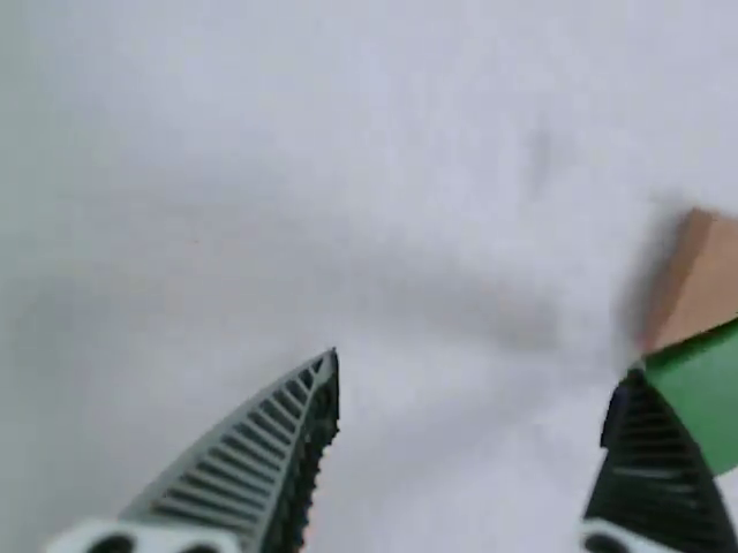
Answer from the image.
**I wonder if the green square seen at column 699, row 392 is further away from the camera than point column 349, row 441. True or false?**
false

